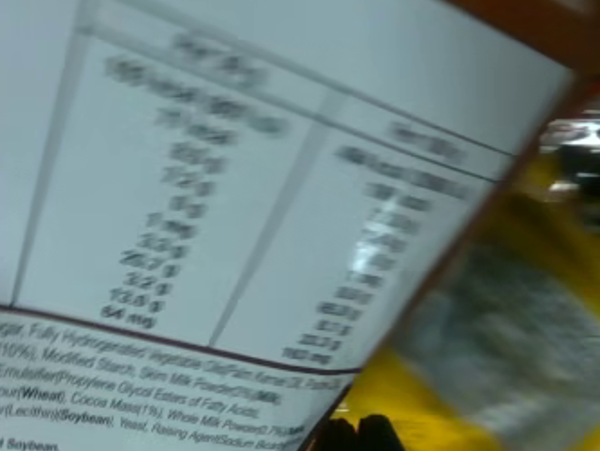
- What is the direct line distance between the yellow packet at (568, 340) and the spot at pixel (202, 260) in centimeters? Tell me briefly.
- Around 6.6 cm.
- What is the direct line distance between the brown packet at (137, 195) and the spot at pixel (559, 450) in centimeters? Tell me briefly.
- Around 9.1 cm.
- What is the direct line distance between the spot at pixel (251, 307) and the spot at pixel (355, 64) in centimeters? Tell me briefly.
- Around 3.1 cm.
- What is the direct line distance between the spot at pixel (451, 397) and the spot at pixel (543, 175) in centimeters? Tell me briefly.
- Around 4.8 cm.
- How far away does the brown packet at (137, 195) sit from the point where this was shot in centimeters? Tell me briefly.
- The brown packet at (137, 195) sits about 6.2 cm away.
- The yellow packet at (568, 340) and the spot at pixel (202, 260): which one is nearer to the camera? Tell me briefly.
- The spot at pixel (202, 260) is nearer the lens.
